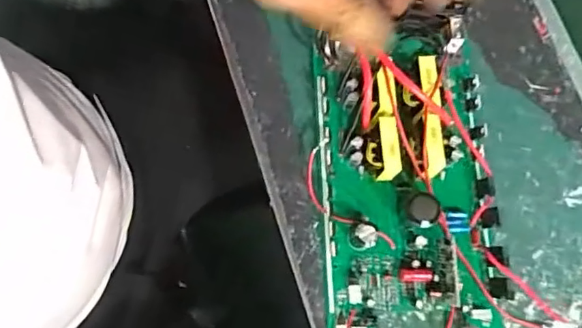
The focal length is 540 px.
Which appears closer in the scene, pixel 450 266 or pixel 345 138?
pixel 450 266

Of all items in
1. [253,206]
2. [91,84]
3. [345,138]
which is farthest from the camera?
[253,206]

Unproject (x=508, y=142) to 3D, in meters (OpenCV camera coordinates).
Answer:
(0.177, -0.018, 0.443)

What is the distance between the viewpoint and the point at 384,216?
41.7 centimetres

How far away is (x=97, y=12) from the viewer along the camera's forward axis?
1.200 metres

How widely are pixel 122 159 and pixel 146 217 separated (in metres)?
0.089

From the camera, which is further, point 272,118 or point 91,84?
point 91,84

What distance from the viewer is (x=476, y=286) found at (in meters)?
0.410

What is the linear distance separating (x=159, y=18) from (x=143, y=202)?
70.7cm

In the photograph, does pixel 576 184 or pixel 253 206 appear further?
pixel 253 206

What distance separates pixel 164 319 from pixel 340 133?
0.886 ft

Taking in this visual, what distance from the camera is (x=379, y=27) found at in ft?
0.973

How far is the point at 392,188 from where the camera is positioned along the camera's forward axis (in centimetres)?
42.3

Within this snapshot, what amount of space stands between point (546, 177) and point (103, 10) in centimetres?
105.3

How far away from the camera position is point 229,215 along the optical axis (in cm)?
106.8

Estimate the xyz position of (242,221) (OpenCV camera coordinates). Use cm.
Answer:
(-9.7, 11.5, 106.9)

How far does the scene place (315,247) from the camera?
16.26 inches

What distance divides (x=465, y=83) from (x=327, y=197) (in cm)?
14.7

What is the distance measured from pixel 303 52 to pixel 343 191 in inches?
4.84

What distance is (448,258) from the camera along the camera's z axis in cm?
39.0

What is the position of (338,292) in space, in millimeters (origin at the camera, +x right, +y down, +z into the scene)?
(35, 96, 404)

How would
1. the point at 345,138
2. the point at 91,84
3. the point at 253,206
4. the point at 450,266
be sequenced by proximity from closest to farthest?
the point at 450,266, the point at 345,138, the point at 91,84, the point at 253,206

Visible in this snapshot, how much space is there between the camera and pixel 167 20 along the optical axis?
3.924 feet
